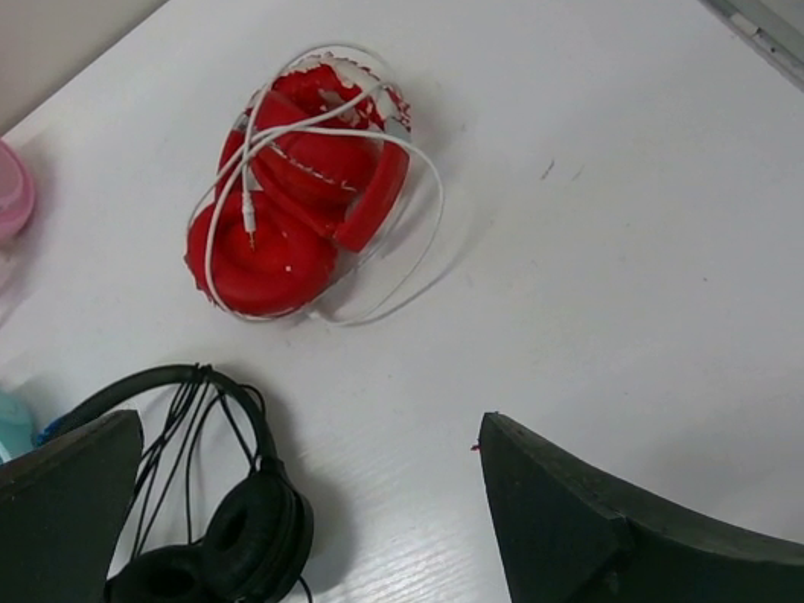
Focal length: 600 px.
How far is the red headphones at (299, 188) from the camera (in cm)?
35.4
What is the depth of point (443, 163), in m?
0.385
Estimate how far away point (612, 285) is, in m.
0.323
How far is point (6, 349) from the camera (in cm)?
50.2
